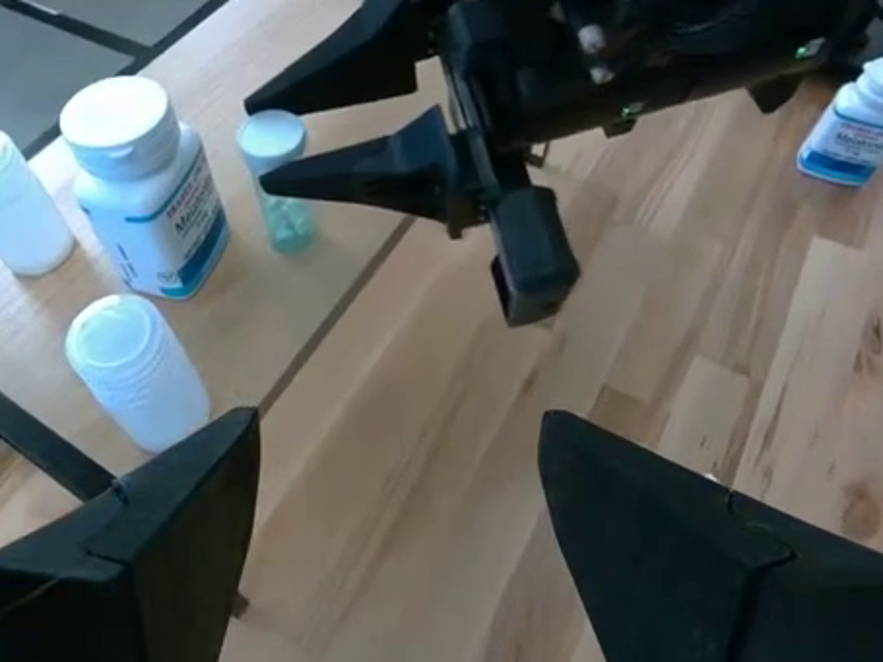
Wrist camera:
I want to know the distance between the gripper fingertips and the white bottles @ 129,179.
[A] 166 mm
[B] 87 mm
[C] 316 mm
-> [A] 166 mm
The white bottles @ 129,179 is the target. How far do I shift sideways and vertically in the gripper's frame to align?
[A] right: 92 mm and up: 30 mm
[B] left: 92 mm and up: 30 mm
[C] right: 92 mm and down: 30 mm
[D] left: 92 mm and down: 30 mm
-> [B] left: 92 mm and up: 30 mm
